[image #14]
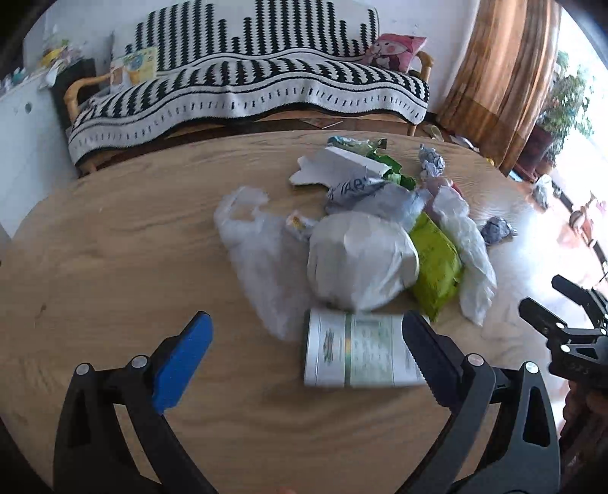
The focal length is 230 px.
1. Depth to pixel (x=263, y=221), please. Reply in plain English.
Pixel (x=263, y=221) has a depth from the camera of 8.0 inches.
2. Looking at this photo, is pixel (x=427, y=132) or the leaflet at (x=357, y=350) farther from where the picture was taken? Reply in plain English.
Looking at pixel (x=427, y=132) and the leaflet at (x=357, y=350), the one further back is pixel (x=427, y=132).
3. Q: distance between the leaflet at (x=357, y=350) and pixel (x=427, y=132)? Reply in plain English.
From the leaflet at (x=357, y=350) to pixel (x=427, y=132) it is 77.1 inches.
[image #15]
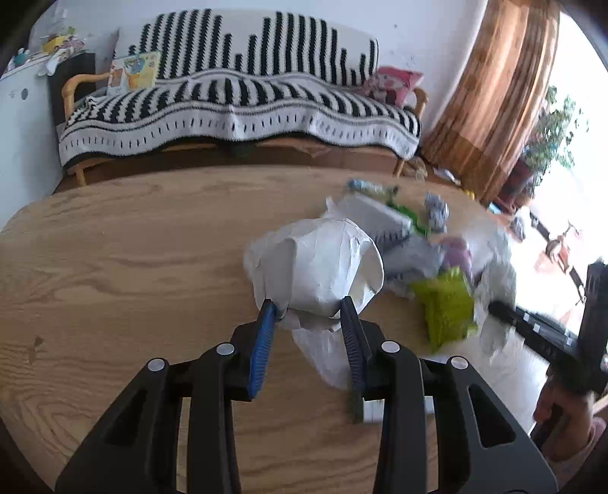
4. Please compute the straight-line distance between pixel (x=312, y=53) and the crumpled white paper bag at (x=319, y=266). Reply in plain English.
Measured in 3D, the distance from pixel (x=312, y=53) to the crumpled white paper bag at (x=319, y=266) is 55.9 inches.
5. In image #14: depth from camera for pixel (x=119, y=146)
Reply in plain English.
Along the camera's viewing axis, pixel (x=119, y=146) is 24.6 inches out.
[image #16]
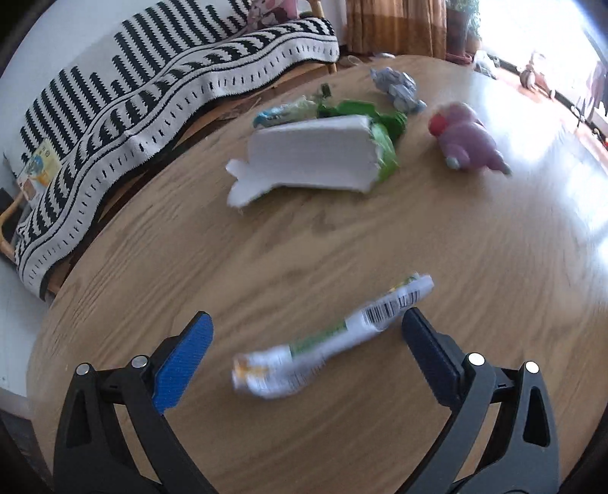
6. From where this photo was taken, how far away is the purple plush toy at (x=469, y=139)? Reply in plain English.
Looking through the camera, the purple plush toy at (x=469, y=139) is about 5.1 inches away.
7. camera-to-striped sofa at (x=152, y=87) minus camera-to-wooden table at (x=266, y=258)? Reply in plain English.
In this image, the striped sofa at (x=152, y=87) is behind the wooden table at (x=266, y=258) by roughly 14.5 inches.
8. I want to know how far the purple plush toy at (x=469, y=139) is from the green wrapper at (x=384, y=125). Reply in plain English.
The vector from the purple plush toy at (x=469, y=139) to the green wrapper at (x=384, y=125) has a length of 2.7 inches.
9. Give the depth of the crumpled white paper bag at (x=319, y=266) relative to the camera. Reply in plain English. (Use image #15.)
The crumpled white paper bag at (x=319, y=266) lies at roughly 4.8 inches from the camera.
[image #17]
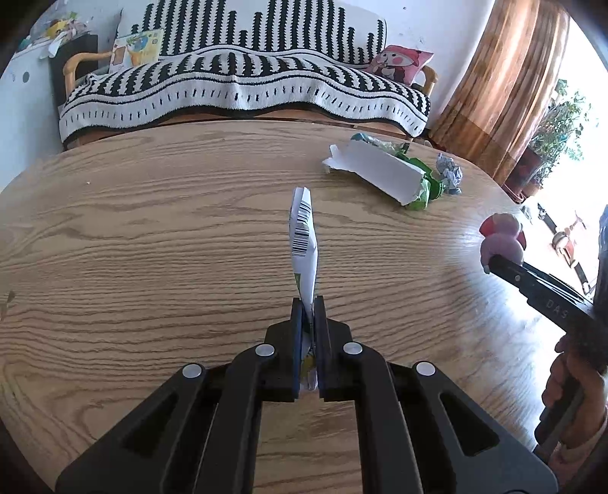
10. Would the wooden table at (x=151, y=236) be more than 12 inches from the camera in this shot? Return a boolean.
false
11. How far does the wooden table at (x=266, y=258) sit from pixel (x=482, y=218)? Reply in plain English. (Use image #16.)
The straight-line distance between pixel (x=482, y=218) and the wooden table at (x=266, y=258) is 6.1 inches.
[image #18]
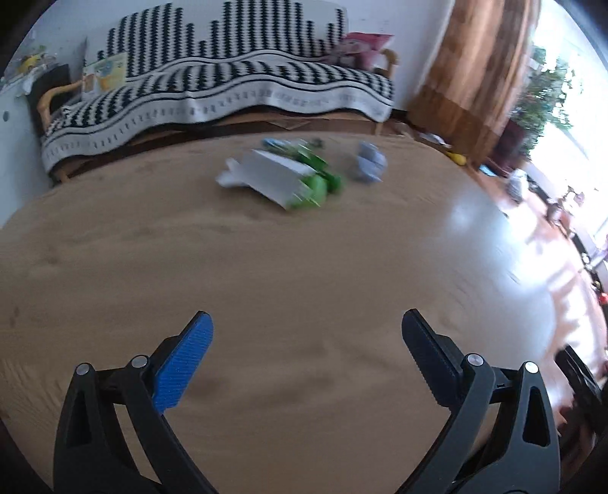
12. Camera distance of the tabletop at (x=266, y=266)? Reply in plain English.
The tabletop at (x=266, y=266) lies at roughly 8.7 inches from the camera.
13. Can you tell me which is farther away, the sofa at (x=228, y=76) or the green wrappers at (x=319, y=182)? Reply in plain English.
Comparing how far the sofa at (x=228, y=76) and the green wrappers at (x=319, y=182) are from the camera, the farther is the sofa.
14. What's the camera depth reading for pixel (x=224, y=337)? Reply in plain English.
From the viewpoint of this photo, pixel (x=224, y=337) is 6.8 inches away.
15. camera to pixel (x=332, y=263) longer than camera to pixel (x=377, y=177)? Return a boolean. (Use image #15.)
false
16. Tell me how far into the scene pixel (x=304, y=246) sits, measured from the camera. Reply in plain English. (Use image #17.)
The distance between the lens and pixel (x=304, y=246) is 3.8 inches.
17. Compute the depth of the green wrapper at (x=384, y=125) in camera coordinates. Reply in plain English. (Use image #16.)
The photo places the green wrapper at (x=384, y=125) at a depth of 6.3 inches.
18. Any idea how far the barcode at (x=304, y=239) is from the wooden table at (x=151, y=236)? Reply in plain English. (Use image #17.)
From the barcode at (x=304, y=239) to the wooden table at (x=151, y=236) it is 5.4 inches.
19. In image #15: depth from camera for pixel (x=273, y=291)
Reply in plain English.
From the look of it, pixel (x=273, y=291) is 4.7 inches from the camera.
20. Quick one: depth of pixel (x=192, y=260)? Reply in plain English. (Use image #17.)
From where the picture was taken, pixel (x=192, y=260) is about 6.1 inches away.
